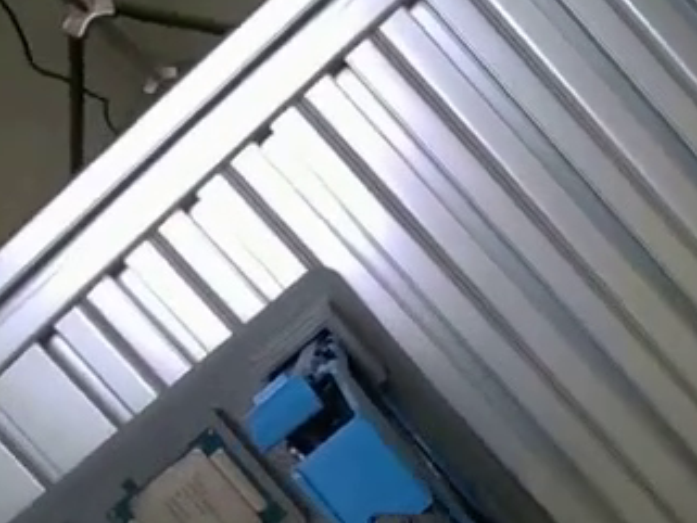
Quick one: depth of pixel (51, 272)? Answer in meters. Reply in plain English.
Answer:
The distance between the lens and pixel (51, 272) is 0.347 m.
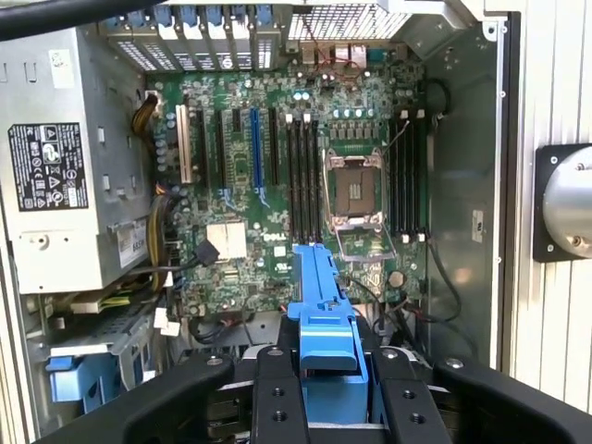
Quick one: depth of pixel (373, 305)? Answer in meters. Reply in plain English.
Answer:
The distance between the lens and pixel (373, 305) is 0.486 m.
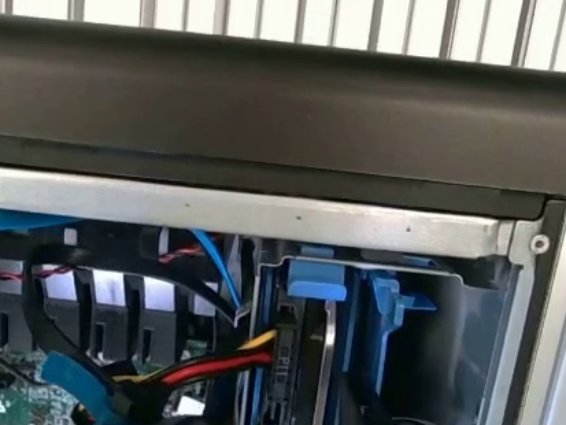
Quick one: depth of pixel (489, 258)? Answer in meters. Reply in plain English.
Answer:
The distance between the lens and pixel (489, 258) is 0.155 m.
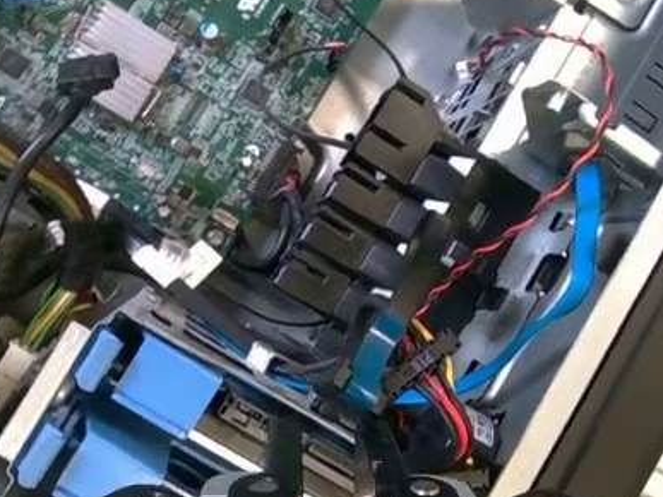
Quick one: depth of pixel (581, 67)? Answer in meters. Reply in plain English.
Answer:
The distance between the lens and pixel (581, 67) is 0.286 m.
